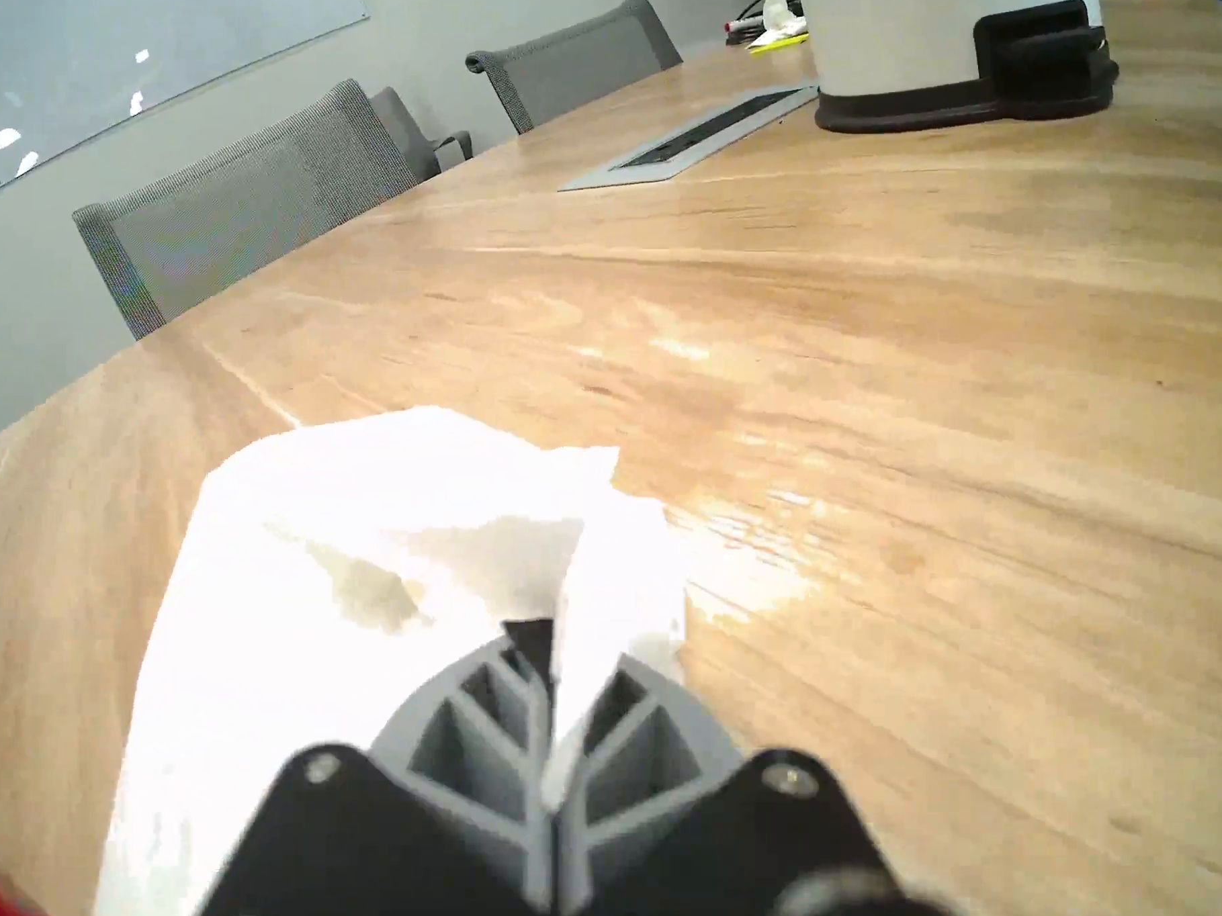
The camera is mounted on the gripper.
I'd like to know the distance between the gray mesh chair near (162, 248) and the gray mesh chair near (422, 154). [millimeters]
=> 1766
